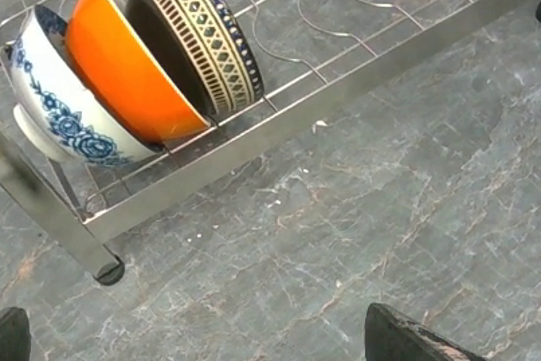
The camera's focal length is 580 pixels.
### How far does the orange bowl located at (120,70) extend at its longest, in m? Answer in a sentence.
The physical length of the orange bowl located at (120,70) comes to roughly 0.095m.

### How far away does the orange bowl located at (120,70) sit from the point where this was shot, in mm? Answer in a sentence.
Looking through the camera, the orange bowl located at (120,70) is about 329mm away.

